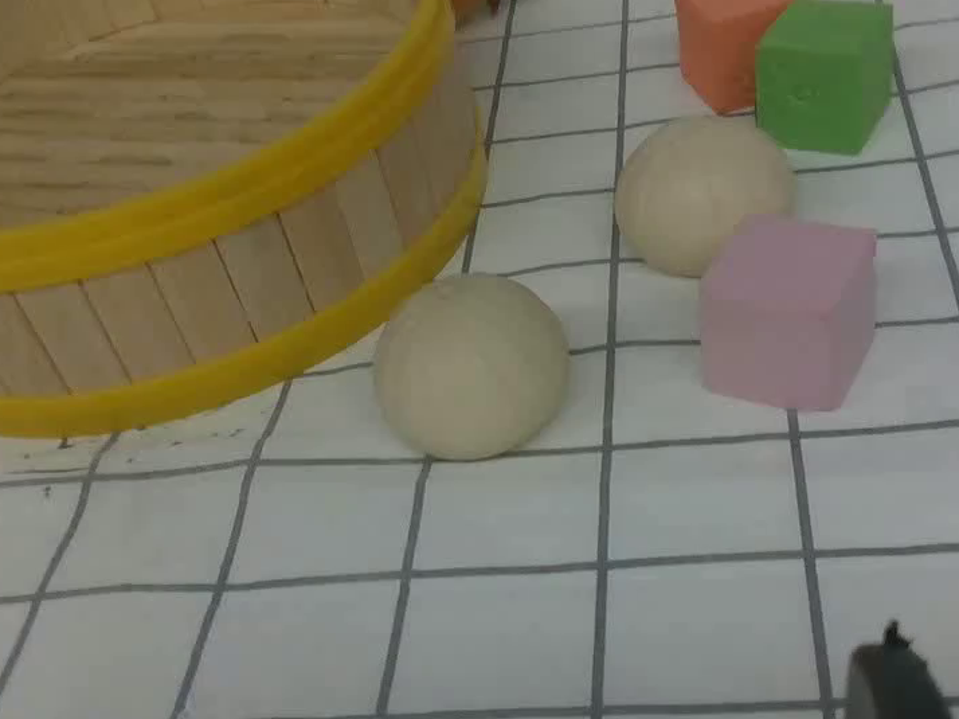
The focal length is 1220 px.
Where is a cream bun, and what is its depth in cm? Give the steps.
Position in the image: (469, 364)
Opposite edges: (373, 380), (569, 354)
Size in pixels = sqrt((569 - 373)^2 + (380 - 354)^2) = 198 px
True size ≈ 5.3 cm
Depth = focal length * true size / size in pixels = 1220 * 5.3 / 198 = 32.7 cm
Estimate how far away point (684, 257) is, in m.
0.360
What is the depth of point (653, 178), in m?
0.357
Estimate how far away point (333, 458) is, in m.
0.341
